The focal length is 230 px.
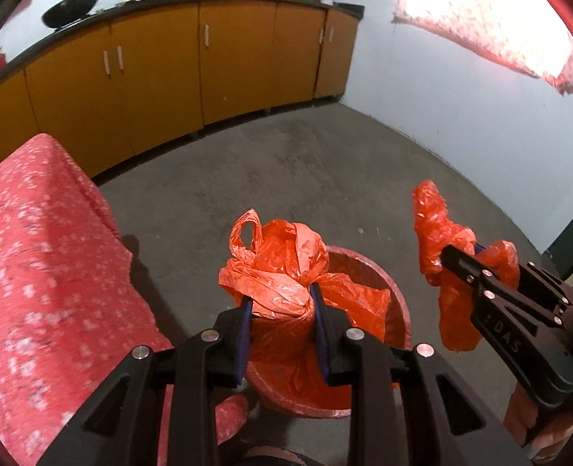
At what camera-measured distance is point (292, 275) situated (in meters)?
0.11

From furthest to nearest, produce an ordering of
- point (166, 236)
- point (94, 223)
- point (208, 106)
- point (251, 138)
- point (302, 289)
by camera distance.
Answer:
1. point (251, 138)
2. point (208, 106)
3. point (166, 236)
4. point (94, 223)
5. point (302, 289)

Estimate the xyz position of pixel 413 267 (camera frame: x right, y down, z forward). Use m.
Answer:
(0.440, 0.119, 0.717)

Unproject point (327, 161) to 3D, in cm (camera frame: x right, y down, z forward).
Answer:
(19.2, -33.2, 104.3)

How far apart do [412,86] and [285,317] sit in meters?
1.66

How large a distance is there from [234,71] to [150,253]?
917 millimetres

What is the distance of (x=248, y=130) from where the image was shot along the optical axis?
1.17 m

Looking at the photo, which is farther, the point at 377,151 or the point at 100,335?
the point at 377,151

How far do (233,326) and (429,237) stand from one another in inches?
6.02

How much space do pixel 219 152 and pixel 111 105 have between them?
56.2 centimetres

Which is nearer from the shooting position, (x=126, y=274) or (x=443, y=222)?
(x=443, y=222)

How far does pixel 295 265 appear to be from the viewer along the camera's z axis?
11.2 centimetres

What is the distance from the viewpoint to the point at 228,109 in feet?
3.51

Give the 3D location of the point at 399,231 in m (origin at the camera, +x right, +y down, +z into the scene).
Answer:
(0.428, -0.004, 0.814)

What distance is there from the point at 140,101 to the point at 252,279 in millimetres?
1028

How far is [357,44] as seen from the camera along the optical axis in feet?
4.00

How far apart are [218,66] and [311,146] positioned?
615 mm

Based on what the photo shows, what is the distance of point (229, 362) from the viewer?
6.5 cm

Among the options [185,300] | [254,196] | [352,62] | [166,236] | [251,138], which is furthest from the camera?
[352,62]

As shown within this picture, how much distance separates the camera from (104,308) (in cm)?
18.2

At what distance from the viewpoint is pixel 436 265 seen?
0.15 m

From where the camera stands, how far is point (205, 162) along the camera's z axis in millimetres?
959

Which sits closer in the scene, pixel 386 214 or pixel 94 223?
pixel 94 223
